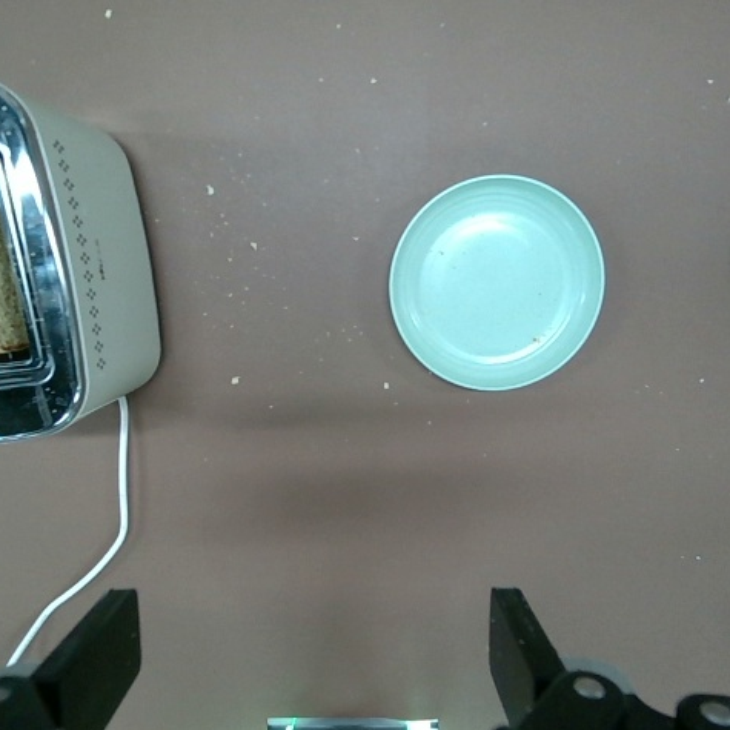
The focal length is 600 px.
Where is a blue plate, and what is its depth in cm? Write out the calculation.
Position in the image: (497, 272)
Opposite edges: (496, 175), (496, 389)
Size in pixels = 389 - 175 = 214 px
True size: about 19.8 cm
Depth = focal length * true size / size in pixels = 600 * 19.8 / 214 = 55.5 cm
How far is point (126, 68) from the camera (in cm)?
54.4
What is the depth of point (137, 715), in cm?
68.2
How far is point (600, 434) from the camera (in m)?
0.60
